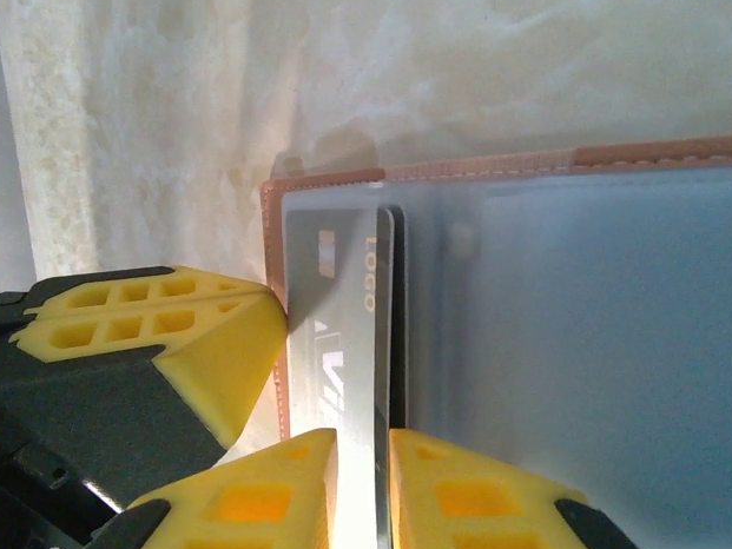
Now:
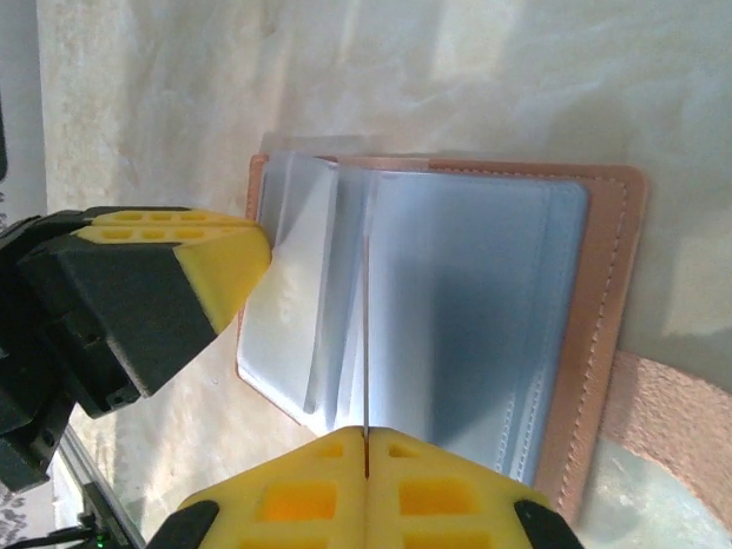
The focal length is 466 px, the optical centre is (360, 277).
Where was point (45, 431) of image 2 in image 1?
moved
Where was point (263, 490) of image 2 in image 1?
on the gripper
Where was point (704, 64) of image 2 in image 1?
out of view
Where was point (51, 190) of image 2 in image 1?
[24, 151]
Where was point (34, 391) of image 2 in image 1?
moved
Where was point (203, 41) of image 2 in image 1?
out of view
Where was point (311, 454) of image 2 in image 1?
on the gripper
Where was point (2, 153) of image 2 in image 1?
moved
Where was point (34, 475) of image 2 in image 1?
moved
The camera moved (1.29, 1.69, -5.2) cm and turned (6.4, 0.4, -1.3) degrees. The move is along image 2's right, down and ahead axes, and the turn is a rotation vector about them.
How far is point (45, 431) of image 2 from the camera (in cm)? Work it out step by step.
Match in image 1: it moved, so can't triangulate
Estimated depth ≈ 14.9 cm
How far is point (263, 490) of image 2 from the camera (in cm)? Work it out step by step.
Match in image 1: it moves with the camera, so can't triangulate
Estimated depth ≈ 6.8 cm
